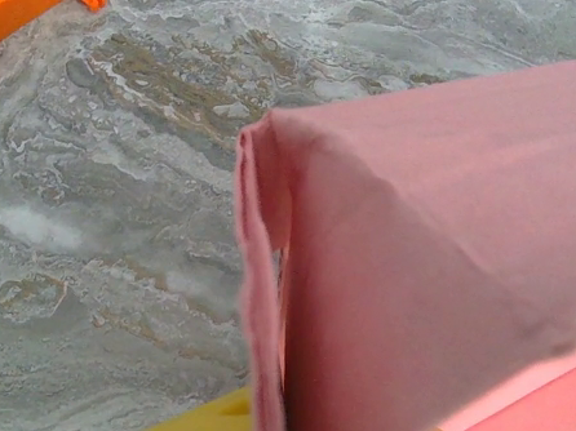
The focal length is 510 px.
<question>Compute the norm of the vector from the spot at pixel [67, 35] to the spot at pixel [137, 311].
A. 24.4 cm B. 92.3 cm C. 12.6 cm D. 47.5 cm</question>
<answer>C</answer>
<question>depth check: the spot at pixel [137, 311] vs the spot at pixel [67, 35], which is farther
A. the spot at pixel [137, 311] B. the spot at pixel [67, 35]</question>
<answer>B</answer>
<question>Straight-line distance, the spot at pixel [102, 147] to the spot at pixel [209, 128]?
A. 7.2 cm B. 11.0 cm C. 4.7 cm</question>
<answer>C</answer>
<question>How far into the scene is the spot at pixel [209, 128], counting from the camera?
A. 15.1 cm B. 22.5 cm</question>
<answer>B</answer>
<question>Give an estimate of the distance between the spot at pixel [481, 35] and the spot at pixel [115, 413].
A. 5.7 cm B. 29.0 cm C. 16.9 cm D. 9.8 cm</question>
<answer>B</answer>
